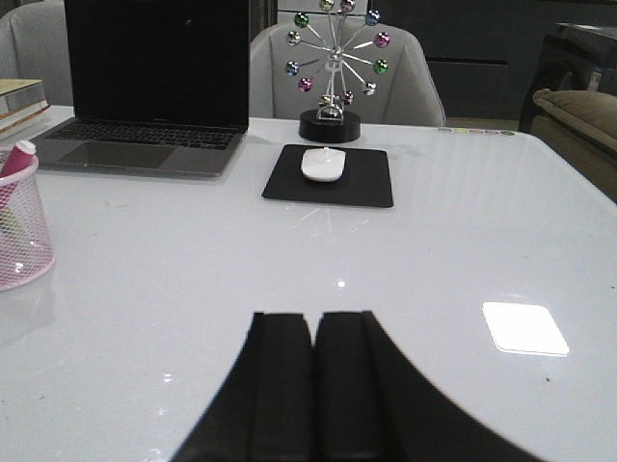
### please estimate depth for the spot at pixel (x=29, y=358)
34.2 centimeters

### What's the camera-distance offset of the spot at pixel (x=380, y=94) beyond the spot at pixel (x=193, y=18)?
24.3 centimeters

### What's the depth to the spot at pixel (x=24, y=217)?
40.4 centimeters

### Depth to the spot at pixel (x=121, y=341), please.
36.0 centimeters

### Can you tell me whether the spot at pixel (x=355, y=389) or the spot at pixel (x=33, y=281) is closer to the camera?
The spot at pixel (x=355, y=389)

